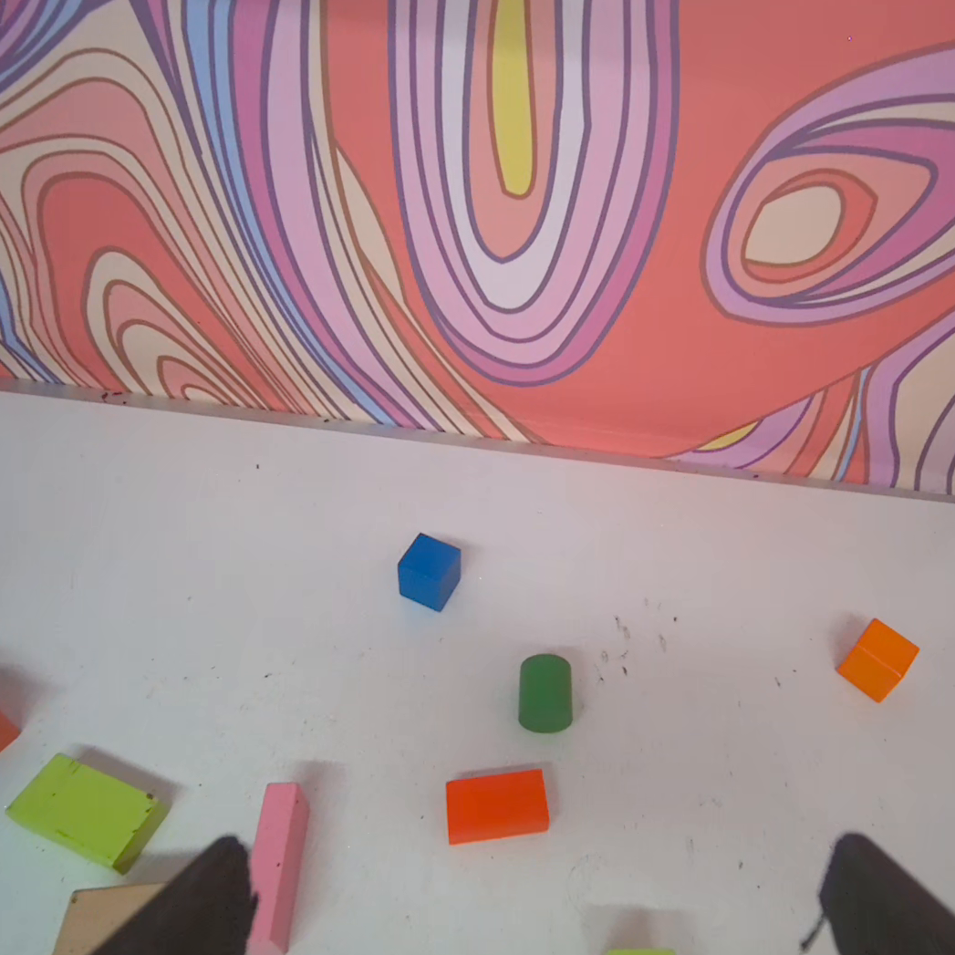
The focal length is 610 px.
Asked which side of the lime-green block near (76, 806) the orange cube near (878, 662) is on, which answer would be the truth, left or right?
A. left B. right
B
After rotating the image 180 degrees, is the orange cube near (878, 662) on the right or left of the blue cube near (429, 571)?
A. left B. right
A
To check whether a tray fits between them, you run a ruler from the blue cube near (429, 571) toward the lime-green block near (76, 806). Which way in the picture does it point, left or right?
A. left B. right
A
